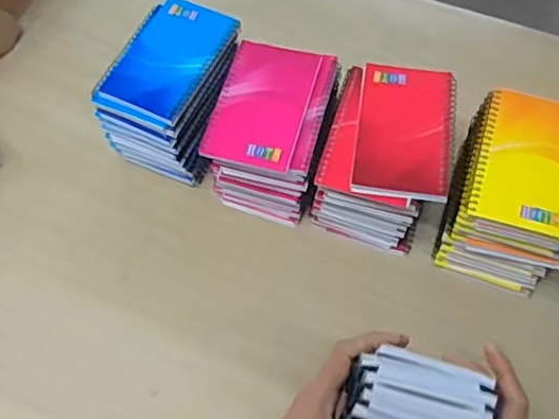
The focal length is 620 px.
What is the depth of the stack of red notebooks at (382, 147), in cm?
58.2
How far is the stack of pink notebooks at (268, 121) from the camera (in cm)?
60.3
